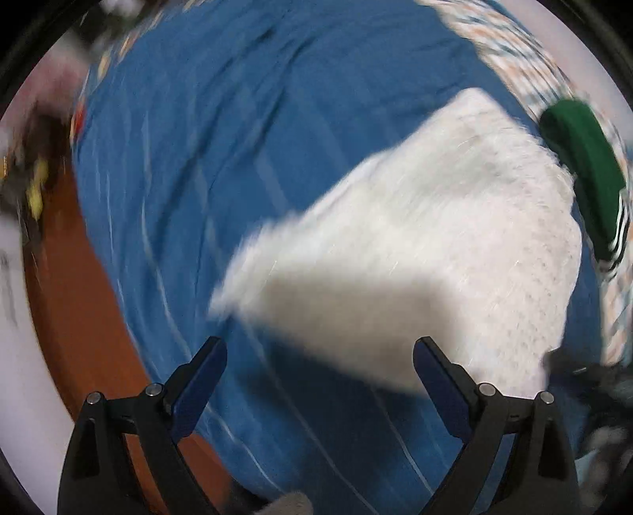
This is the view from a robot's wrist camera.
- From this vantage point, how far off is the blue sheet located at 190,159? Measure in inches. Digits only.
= 8.5
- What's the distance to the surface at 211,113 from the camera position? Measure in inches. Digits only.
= 8.4
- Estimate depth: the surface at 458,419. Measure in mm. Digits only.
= 63
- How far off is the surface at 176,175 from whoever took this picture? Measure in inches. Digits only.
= 8.5
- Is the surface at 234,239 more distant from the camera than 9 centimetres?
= Yes
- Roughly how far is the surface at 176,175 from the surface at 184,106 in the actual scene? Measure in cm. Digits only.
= 10.7
